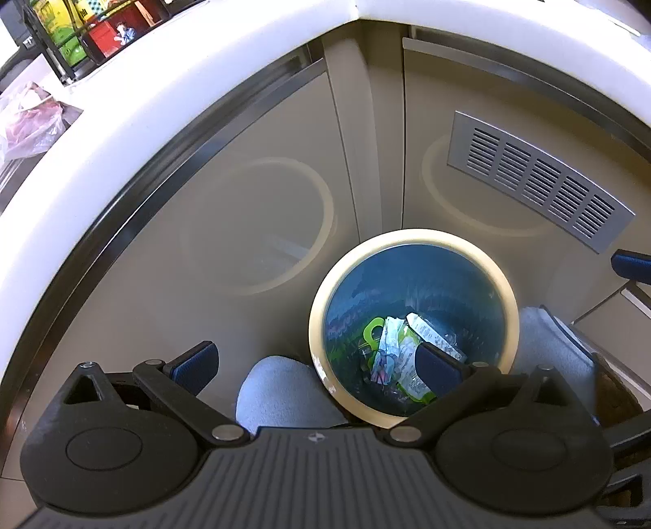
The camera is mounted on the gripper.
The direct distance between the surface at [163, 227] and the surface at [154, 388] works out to 16.0 cm.
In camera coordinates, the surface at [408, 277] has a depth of 52.3 cm.
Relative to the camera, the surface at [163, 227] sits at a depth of 20.2 cm.
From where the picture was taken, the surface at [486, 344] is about 42.2 cm away.
